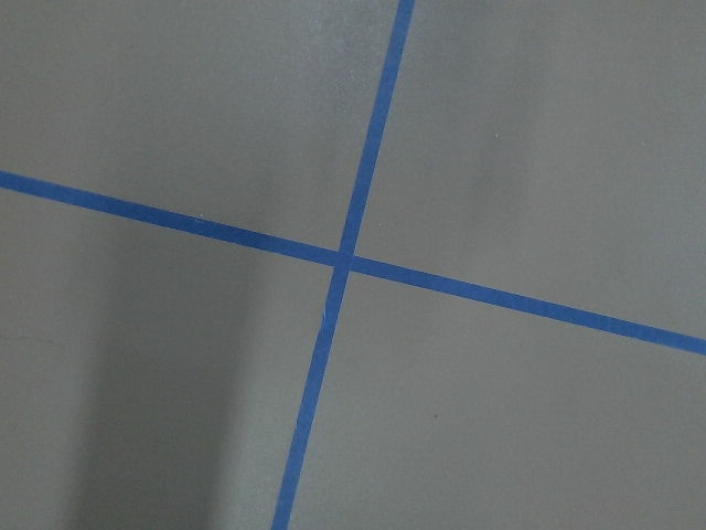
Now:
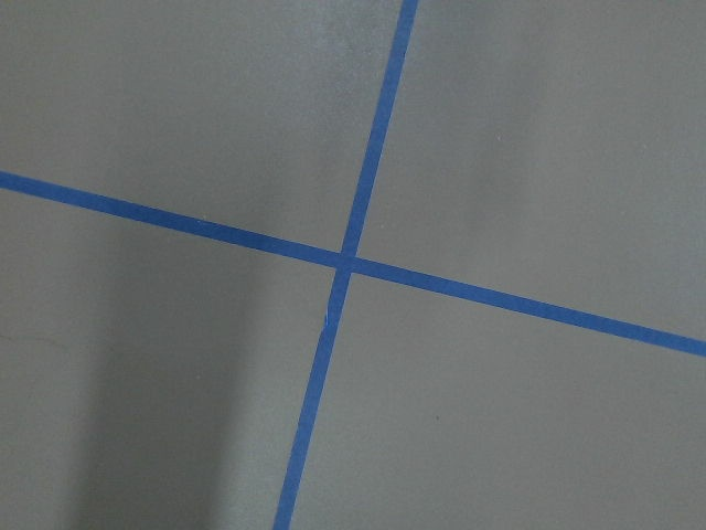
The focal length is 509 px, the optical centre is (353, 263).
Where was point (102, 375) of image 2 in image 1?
[99, 375]
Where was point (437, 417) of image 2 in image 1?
[436, 416]
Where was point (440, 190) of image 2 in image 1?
[439, 188]
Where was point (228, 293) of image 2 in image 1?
[226, 292]
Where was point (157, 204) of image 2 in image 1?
[154, 203]
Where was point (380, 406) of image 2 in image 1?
[378, 405]
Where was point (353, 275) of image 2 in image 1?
[351, 274]
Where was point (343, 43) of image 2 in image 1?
[340, 40]
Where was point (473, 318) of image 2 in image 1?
[472, 316]
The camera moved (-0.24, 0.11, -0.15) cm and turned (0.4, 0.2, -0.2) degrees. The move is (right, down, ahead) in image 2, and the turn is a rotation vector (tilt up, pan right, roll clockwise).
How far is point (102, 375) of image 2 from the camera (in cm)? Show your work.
In image 1: (99, 375)
Lens distortion: small
Without the rotation = (99, 375) rotated by (-0.4, -0.2, 0.2) degrees = (96, 378)
Disparity in x = 96 − 102 = -6 px, too small to triangulate
Estimated depth ≈ 31.7 cm
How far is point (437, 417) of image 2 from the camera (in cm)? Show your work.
In image 1: (436, 416)
Lens distortion: small
Without the rotation = (436, 416) rotated by (-0.4, -0.2, 0.2) degrees = (434, 420)
Disparity in x = 434 − 437 = -3 px, too small to triangulate
Estimated depth ≈ 33.5 cm
